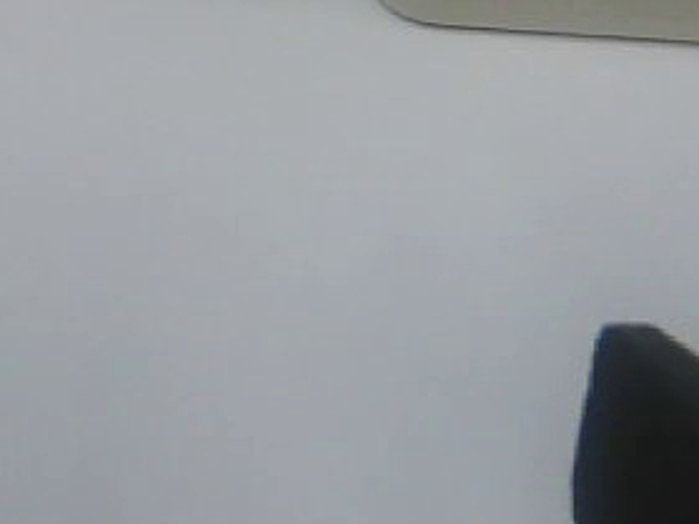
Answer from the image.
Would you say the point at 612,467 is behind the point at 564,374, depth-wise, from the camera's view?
No.
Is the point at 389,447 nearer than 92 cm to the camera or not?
Yes.
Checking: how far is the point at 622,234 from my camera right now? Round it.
44 cm.
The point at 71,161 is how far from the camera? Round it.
43 cm.
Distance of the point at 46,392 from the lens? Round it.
39 cm.
